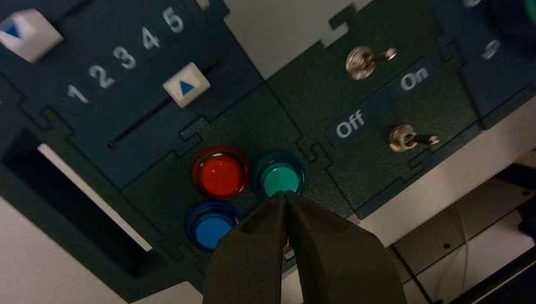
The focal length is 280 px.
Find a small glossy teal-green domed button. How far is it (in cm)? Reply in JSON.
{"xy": [282, 180], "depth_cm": 15.4}
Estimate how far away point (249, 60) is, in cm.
14.3
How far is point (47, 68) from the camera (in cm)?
12.9
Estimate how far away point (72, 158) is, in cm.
14.1
